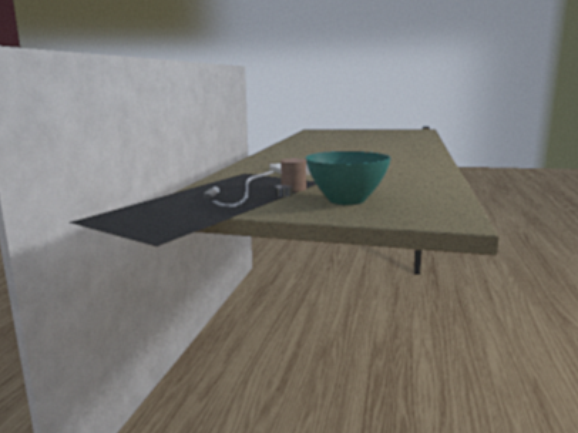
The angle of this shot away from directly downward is 74°.
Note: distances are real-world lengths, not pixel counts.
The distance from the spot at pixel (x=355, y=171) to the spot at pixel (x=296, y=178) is 17.9 centimetres.
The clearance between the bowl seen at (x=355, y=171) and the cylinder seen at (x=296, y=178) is 4.2 centimetres.
